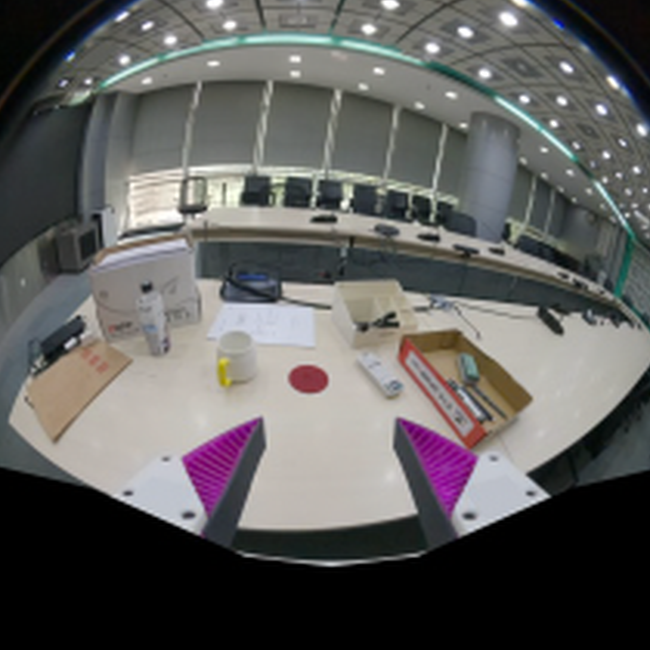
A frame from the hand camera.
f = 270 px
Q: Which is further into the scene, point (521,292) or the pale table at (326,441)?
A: Point (521,292)
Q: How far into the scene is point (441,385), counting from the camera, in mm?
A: 562 mm
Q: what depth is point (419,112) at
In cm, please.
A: 428.6 cm
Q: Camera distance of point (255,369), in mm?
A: 582 mm
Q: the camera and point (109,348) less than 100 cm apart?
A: Yep
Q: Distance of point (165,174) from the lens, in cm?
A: 381.7 cm
